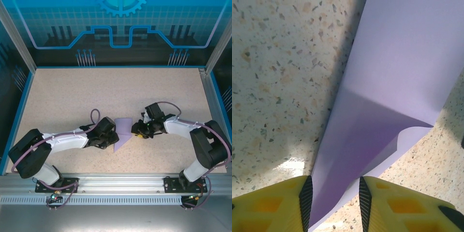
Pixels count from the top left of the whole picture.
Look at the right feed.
Depth of the spot at pixel (460, 115) from the viewer? In cm, please. -> Around 18.8 cm.
Depth of the paper at (405, 63) from the viewer? In cm, please. -> Around 13.0 cm.
Depth of the spot at pixel (335, 88) from the viewer? In cm, please. -> Around 10.9 cm.
Depth of the spot at pixel (299, 80) from the viewer? In cm, please. -> Around 9.6 cm.
